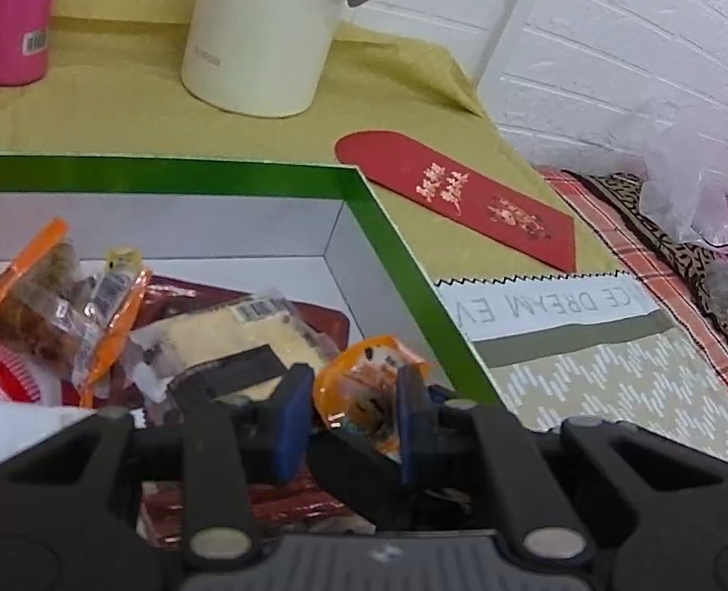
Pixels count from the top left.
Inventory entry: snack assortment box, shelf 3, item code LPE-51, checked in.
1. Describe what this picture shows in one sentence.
A black gripper reaches into a box of wrapped snack packets on a covered table, with other household items around it and a white brick-patterned wall behind.
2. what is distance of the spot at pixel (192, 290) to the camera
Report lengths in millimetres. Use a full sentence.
Seen from the camera, the spot at pixel (192, 290) lies at a depth of 265 millimeters.
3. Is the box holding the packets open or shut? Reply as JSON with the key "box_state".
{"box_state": "open"}
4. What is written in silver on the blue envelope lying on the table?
The envelope is red, with gold writing.
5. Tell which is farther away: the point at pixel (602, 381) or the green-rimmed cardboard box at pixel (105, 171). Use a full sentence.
Between the point at pixel (602, 381) and the green-rimmed cardboard box at pixel (105, 171), the object deeper in the scene is the point at pixel (602, 381).
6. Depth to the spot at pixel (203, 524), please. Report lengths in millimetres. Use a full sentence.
In this image, the depth of the spot at pixel (203, 524) is roughly 66 millimeters.
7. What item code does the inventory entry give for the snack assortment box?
The item code is LPE-51.
